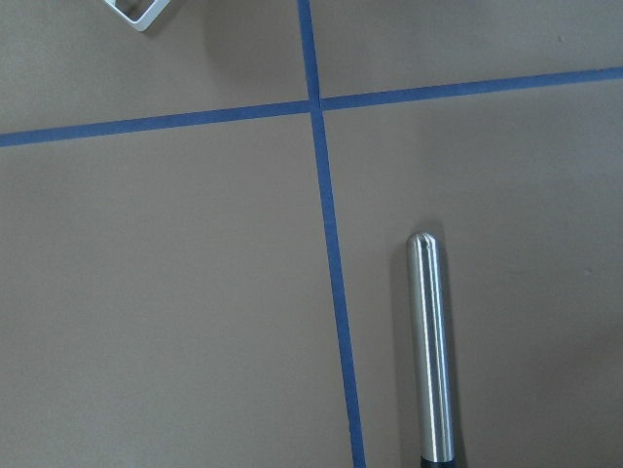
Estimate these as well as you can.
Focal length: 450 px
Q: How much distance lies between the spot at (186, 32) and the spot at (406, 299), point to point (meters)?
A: 0.274 m
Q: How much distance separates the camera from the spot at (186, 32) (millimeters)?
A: 355 mm
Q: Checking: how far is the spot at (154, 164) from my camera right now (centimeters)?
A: 35.5 cm
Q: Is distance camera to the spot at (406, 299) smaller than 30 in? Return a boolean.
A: true
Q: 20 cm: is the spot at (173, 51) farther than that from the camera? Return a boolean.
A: true
